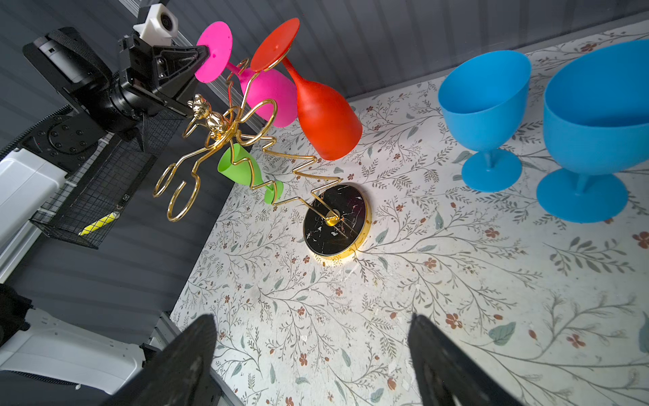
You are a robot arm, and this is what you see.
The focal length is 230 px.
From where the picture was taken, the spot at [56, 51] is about 11.2 inches away.
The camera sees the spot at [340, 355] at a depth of 14.3 inches.
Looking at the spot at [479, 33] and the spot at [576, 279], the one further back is the spot at [479, 33].
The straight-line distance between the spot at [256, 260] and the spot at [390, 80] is 22.4 inches.
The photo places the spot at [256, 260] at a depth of 23.2 inches.
